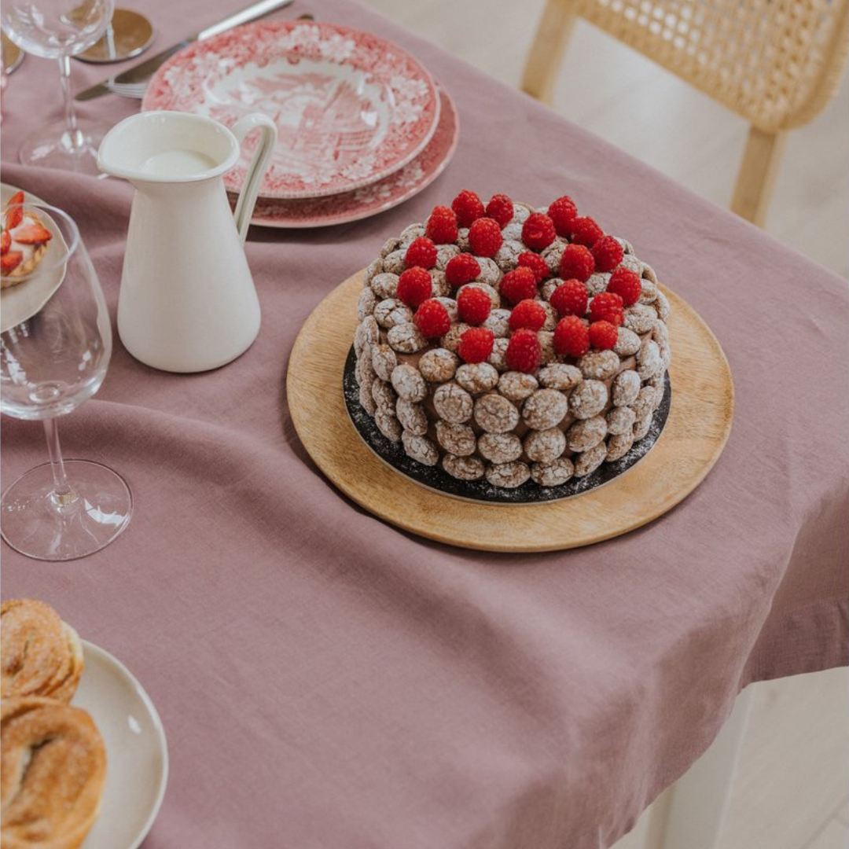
Need the farther of the cake at pixel x=512, y=343 and the stacked plate at pixel x=317, y=117 from the camera.
a. the stacked plate
b. the cake
a. the stacked plate
Depth of the spot at pixel x=566, y=387 from the viewer?
a. 1.2 m
b. 2.4 m
c. 0.6 m
a. 1.2 m
Taking depth into account, what's the distance between the round wooden platter at pixel x=511, y=523 and the white ceramic pitcher at pixel x=187, y=239?
a. 0.3 m
b. 0.6 m
a. 0.3 m
Estimate the true distance between the cake at pixel x=512, y=343 and the stacked plate at pixel x=317, y=117.
a. 0.1 m
b. 0.4 m
c. 0.2 m
b. 0.4 m
Estimate the camera's range to the round wooden platter at pixel x=511, y=523.
a. 4.1 m
b. 2.2 m
c. 1.2 m
c. 1.2 m
